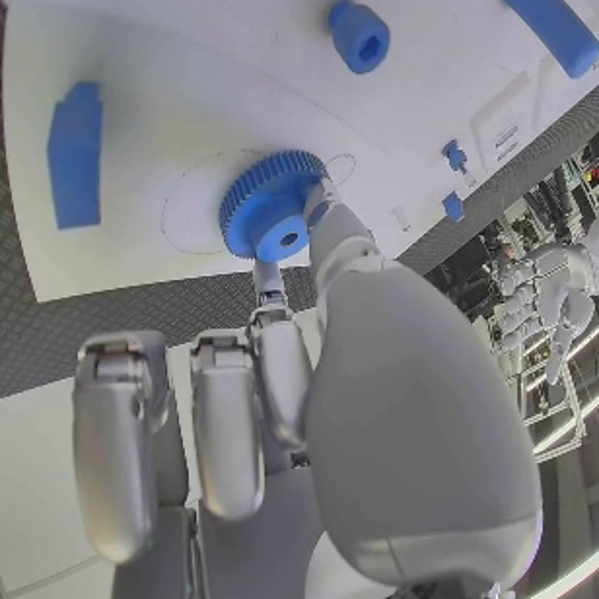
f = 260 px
Prompt: Estimate the camera's range to the point at x=310, y=86. (Unit: centimeters)
Response: Around 9cm

Prompt: camera to the point at x=510, y=146 distance pls
(Unit: centimeters)
Response: Around 19cm

Prompt: Estimate how far from the lens the point at x=170, y=251 is. (Unit: centimeters)
Response: Around 13cm

Prompt: What distance is the point at x=401, y=189 from the camera at (centimeters)?
Response: Around 20cm

Prompt: Check which of the point at x=164, y=275 and the point at x=146, y=209 is farther from the camera.
Response: The point at x=164, y=275

Prompt: How far off is the point at x=170, y=263 from the point at x=170, y=251 (centimeters)?
Response: Around 1cm

Prompt: What's the depth to the point at x=170, y=263 (centimeters)?
Response: Around 14cm

